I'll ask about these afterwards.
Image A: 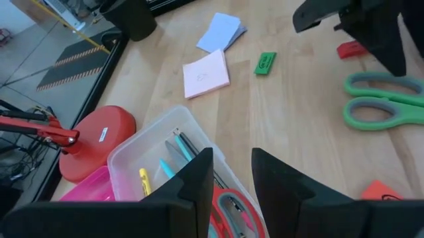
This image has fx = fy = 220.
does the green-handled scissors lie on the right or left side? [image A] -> right
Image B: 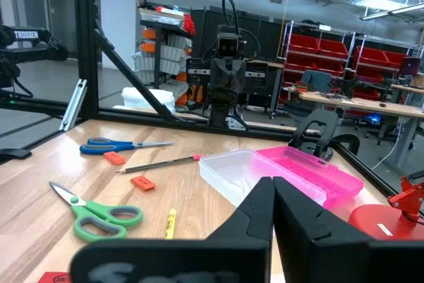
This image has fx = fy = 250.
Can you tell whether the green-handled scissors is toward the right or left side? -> left
